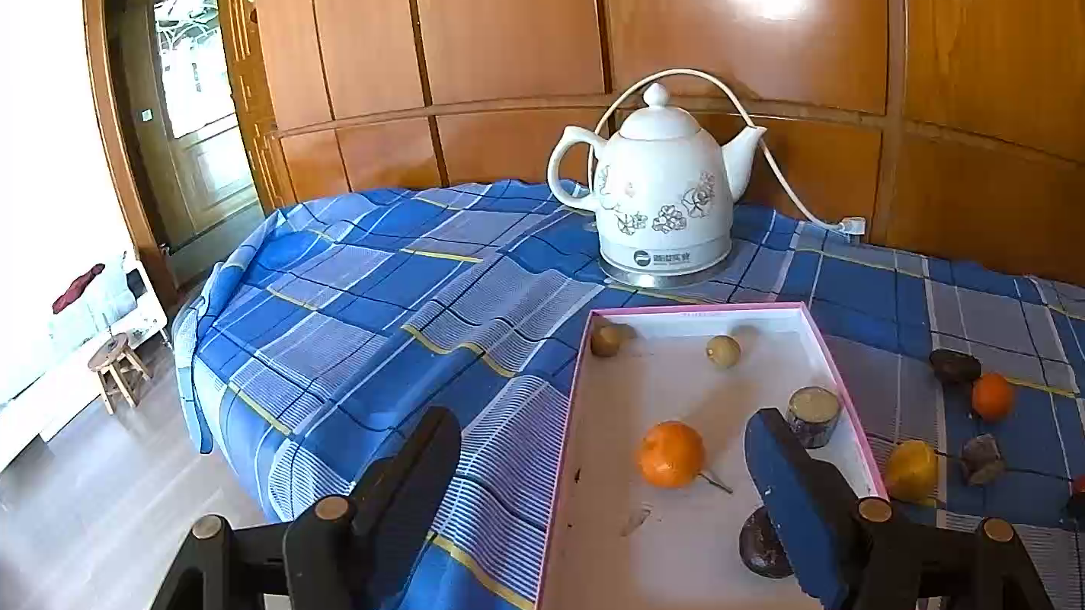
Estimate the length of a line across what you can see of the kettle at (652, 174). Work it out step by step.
Real size ≈ 19.7 cm
Opposite edges: (609, 274), (681, 109)
Apparent size = √((681 - 609)² + (274 - 109)²) = 180 px
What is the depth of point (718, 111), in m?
0.58
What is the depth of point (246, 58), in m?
1.66
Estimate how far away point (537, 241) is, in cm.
58.1
